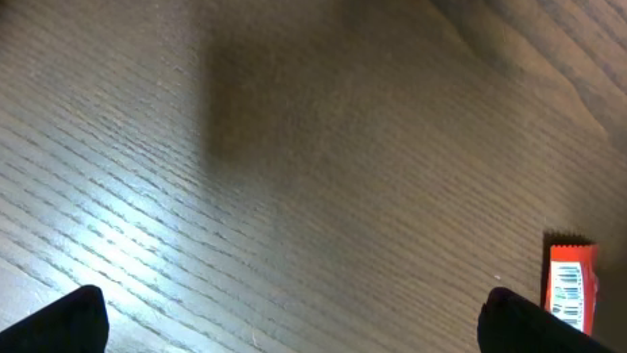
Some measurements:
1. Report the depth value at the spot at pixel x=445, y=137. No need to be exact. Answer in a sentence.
The distance from the camera to the spot at pixel x=445, y=137 comes out to 20 centimetres.
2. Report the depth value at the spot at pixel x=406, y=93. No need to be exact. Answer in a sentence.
The distance from the camera to the spot at pixel x=406, y=93 comes out to 20 centimetres.
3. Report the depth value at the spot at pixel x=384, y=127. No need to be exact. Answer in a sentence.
The distance from the camera to the spot at pixel x=384, y=127 comes out to 20 centimetres.
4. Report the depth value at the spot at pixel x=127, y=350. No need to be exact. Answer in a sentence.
The distance from the camera to the spot at pixel x=127, y=350 comes out to 19 centimetres.
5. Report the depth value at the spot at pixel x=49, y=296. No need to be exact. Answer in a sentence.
The distance from the camera to the spot at pixel x=49, y=296 comes out to 18 centimetres.
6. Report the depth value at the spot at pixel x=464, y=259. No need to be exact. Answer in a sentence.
The distance from the camera to the spot at pixel x=464, y=259 comes out to 22 centimetres.
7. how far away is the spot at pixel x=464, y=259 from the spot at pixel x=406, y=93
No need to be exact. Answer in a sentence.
The spot at pixel x=406, y=93 and the spot at pixel x=464, y=259 sit about 8 centimetres from each other.
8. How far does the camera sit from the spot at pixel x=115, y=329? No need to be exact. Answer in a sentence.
Measured from the camera, the spot at pixel x=115, y=329 is 19 centimetres away.
